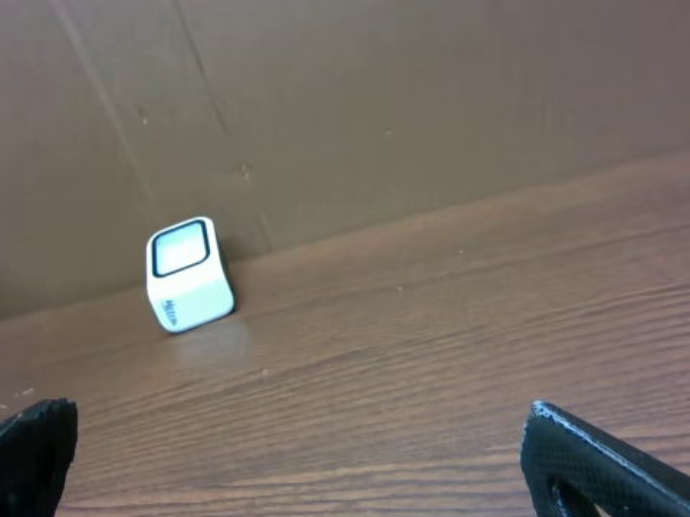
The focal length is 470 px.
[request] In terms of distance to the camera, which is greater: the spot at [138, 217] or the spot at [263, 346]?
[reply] The spot at [138, 217]
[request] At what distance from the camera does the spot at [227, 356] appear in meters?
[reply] 0.460 meters
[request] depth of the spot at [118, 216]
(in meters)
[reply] 0.649 meters
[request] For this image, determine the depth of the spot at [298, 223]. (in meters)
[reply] 0.648 meters
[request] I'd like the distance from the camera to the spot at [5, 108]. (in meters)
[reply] 0.579 meters
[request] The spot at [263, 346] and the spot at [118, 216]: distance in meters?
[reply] 0.348 meters
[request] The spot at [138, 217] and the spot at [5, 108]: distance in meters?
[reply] 0.225 meters
